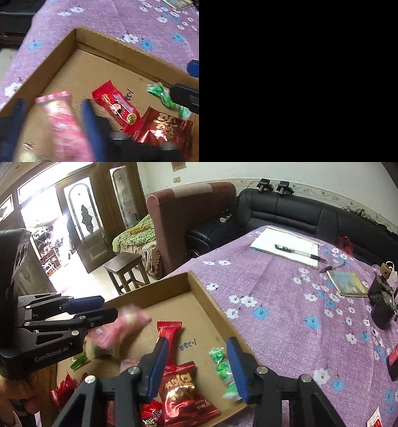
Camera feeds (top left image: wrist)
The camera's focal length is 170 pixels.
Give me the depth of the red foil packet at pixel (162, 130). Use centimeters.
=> The camera is 17.6 centimeters from the red foil packet at pixel (162, 130).
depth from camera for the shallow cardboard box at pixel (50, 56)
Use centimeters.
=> Close to 18.9 centimeters.
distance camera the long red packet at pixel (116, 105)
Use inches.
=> Close to 7.3 inches.
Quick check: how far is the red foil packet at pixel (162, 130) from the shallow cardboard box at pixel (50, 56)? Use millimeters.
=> Roughly 156 millimeters in a straight line.
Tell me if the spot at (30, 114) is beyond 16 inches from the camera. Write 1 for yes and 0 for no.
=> 0
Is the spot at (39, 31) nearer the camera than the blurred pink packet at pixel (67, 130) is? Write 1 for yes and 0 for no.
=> 0
